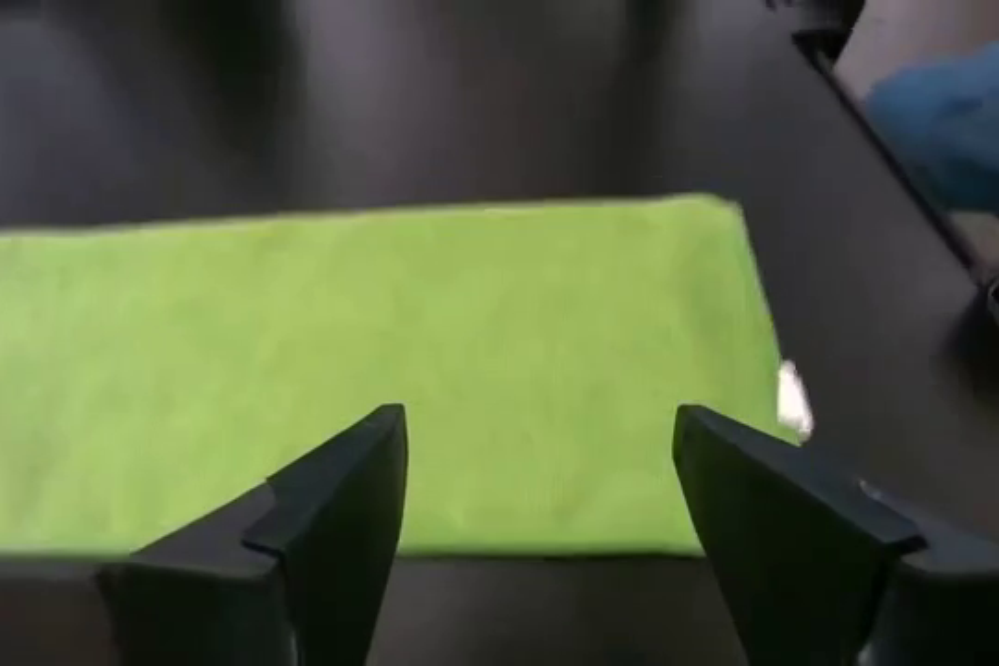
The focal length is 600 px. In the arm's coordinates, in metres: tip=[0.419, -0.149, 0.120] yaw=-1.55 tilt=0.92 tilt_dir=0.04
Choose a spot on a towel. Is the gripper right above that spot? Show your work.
Towel: pixel (337, 370)
Spot straight below the gripper: (528, 575)
Gap right in the image ≈ -0.076 m
Gap up in the image ≈ 0.080 m
Image right, in the arm's axes = (cos(yaw), sin(yaw)) = (cos(-1.55), sin(-1.55)) = (0.021, -1.000)
Image up, in the arm's axes = (-sin(yaw), cos(yaw)) = (1.000, 0.021)
Move = gap right · image right + gap up · image up = -0.076 · (0.021, -1.000) + 0.080 · (1.000, 0.021) = (0.078, 0.078) m
New position = tip + move = (0.419, -0.149) + (0.078, 0.078) = (0.497, -0.071) m
Length of the move = √(0.078² + 0.078²) = 0.110 m
Lined up (within 0.02 m)? 0.110 ≥ 0.02, so no
